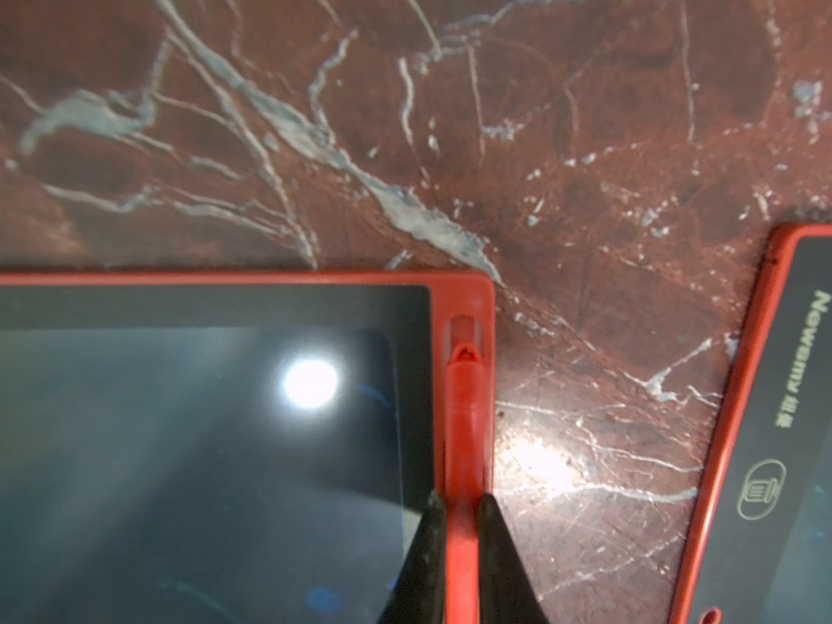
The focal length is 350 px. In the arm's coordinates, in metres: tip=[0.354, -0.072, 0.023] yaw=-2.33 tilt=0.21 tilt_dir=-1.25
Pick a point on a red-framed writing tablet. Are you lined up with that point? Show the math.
Red-framed writing tablet: at (178, 459)
Spot straight below the gripper: (461, 508)
Error right in the image ≈ -0.072 m
Error up in the image ≈ 0.015 m
Image right, in the arm's axes = (cos(yaw), sin(yaw)) = (cos(-2.33), sin(-2.33)) = (-0.688, -0.725)
Image up, in the arm's axes = (-sin(yaw), cos(yaw)) = (0.725, -0.688)
Move = error right * image right + error up * image up = -0.072 * (-0.688, -0.725) + 0.015 * (0.725, -0.688) = (0.060, 0.042) m
Goal = tip + move = (0.354, -0.072) + (0.060, 0.042) = (0.414, -0.030) m
Length of the move = sqrt(0.060^2 + 0.042^2) = 0.073 m
Lined up (within 0.02 m)? 0.073 >= 0.02, so no
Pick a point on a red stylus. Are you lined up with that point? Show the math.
Red stylus: at (464, 427)
Spot straight below the gripper: (461, 508)
Error right in the image ≈ 0.001 m
Error up in the image ≈ 0.025 m
Image right, in the arm's axes = (cos(yaw), sin(yaw)) = (cos(-2.33), sin(-2.33)) = (-0.688, -0.725)
Image up, in the arm's axes = (-sin(yaw), cos(yaw)) = (0.725, -0.688)
Move = error right * image right + error up * image up = 0.001 * (-0.688, -0.725) + 0.025 * (0.725, -0.688) = (0.017, -0.018) m
Goal = tip + move = (0.354, -0.072) + (0.017, -0.018) = (0.371, -0.090) m
Length of the move = sqrt(0.017^2 + (-0.018)^2) = 0.025 m
Lined up (within 0.02 m)? 0.025 >= 0.02, so no
